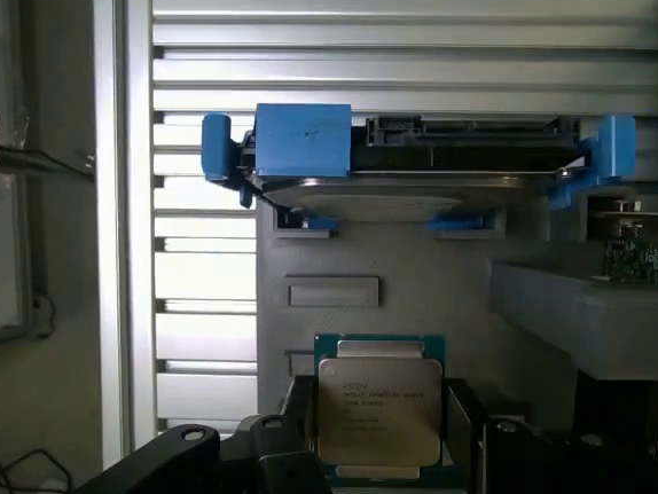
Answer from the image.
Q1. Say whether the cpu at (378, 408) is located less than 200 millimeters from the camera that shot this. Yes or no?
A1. yes

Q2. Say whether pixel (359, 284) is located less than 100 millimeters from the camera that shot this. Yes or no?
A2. no

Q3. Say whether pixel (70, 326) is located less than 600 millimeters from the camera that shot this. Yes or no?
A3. no

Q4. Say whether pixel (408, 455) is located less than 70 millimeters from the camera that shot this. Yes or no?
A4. no

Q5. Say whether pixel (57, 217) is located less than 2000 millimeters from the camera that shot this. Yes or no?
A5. yes

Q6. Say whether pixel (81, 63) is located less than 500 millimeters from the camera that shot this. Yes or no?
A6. no

